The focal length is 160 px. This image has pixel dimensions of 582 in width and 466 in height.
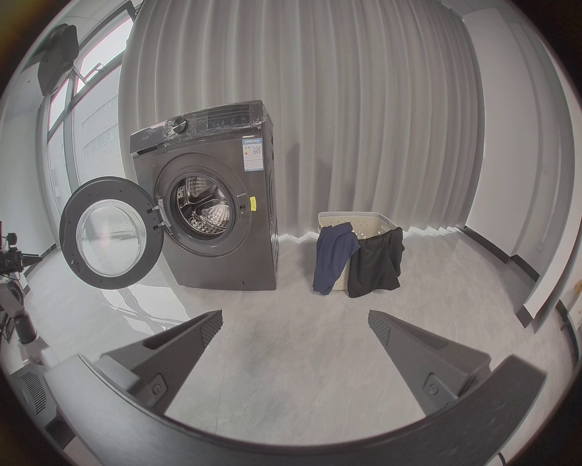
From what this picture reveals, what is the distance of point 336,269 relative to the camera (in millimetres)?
620

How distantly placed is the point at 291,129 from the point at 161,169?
0.787 meters

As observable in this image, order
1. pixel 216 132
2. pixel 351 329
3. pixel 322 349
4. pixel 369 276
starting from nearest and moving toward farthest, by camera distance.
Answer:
1. pixel 216 132
2. pixel 322 349
3. pixel 351 329
4. pixel 369 276

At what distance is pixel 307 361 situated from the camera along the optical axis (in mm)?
481

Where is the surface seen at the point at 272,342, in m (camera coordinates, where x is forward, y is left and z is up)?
(0.555, 0.074, -0.438)

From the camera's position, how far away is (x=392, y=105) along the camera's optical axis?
80.6 cm

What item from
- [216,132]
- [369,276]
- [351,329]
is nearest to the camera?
[216,132]

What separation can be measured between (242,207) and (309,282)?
0.541 metres

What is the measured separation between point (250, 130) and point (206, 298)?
2.640ft

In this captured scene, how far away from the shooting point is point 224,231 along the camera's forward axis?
0.629 meters

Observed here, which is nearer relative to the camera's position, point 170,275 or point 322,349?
point 322,349

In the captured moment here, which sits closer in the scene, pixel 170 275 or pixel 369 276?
pixel 369 276

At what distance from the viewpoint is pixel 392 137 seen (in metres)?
0.927

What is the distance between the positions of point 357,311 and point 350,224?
1.363 feet

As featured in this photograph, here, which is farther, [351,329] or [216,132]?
[351,329]

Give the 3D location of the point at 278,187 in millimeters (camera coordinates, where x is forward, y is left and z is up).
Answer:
(1106, 89, 324)

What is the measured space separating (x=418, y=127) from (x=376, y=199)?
71.3 centimetres

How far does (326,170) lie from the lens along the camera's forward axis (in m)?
1.041

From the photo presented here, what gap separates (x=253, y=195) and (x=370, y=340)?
73.7cm

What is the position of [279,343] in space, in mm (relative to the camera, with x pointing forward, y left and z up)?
(551, 45, -440)

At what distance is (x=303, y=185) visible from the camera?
42.49 inches

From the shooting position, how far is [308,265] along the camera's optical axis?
98.9 centimetres

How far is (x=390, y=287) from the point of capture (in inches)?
25.65
